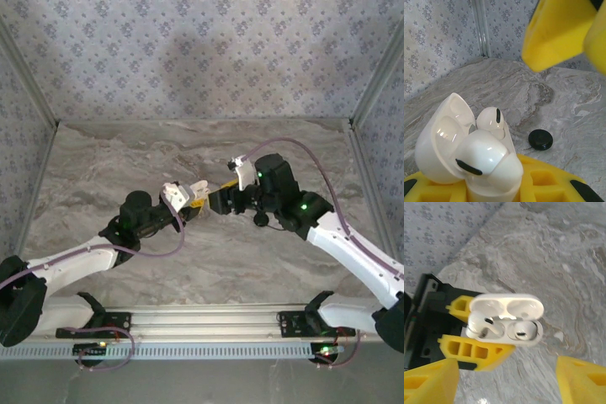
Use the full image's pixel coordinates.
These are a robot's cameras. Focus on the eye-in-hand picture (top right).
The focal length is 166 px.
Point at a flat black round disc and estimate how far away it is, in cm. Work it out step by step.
Location: (540, 139)
Edge pixels: (528, 139), (552, 139)
Apparent size = 552 - 528 = 24 px
Physical size ~ 4.8 cm
Distance = focal length * physical size / apparent size = 166 * 4.8 / 24 = 33.2 cm
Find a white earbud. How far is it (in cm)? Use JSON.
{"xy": [480, 155], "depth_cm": 5.3}
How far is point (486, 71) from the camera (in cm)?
65.0
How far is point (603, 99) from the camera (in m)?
0.44
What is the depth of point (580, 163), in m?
0.30
